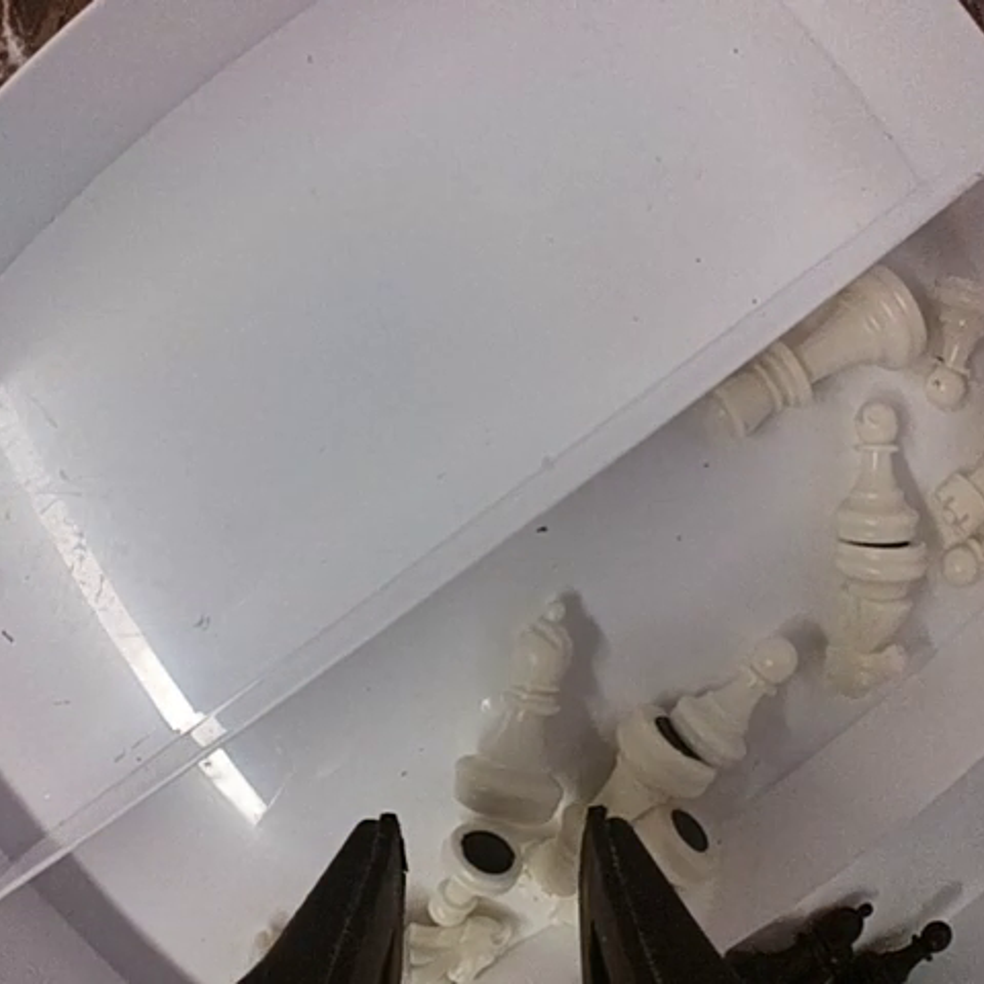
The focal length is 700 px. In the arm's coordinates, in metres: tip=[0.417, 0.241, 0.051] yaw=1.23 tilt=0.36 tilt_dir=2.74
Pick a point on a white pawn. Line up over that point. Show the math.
White pawn: at (970, 308)
Going straight down, the gripper lands at: (489, 762)
Gap right in the picture ≈ 0.092 m
Gap up in the picture ≈ 0.084 m
Picture right, in the arm's axes = (cos(yaw), sin(yaw)) = (cos(1.23), sin(1.23)) = (0.334, 0.942)
Picture up, in the arm's axes = (-sin(yaw), cos(yaw)) = (-0.942, 0.334)
Move = gap right × picture right + gap up × picture up = 0.092 × (0.334, 0.942) + 0.084 × (-0.942, 0.334) = (-0.048, 0.115) m
New position = tip + move = (0.417, 0.241) + (-0.048, 0.115) = (0.369, 0.356) m
Length of the move = √((-0.048)² + 0.115²) = 0.125 m
Lined up already (within 0.02 m)? 0.125 ≥ 0.02, so no
